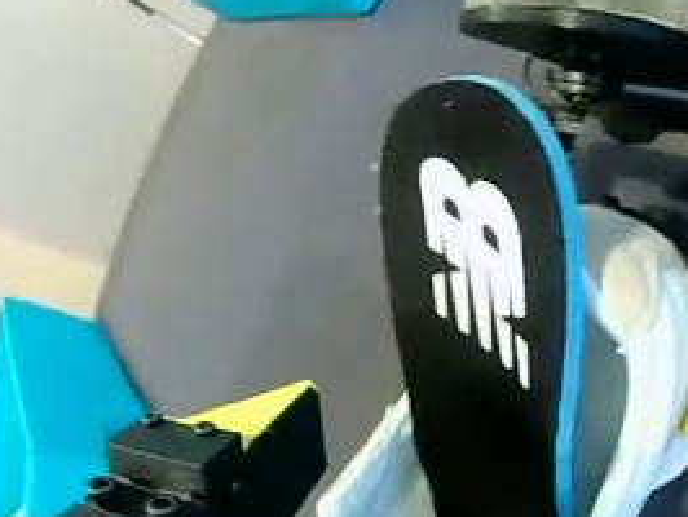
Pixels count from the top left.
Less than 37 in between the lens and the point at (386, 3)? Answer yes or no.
yes
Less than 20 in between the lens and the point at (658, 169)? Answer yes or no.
yes
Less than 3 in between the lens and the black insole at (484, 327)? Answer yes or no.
no
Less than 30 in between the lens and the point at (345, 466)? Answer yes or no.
yes
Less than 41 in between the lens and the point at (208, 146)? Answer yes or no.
yes
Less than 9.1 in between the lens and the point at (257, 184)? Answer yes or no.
no
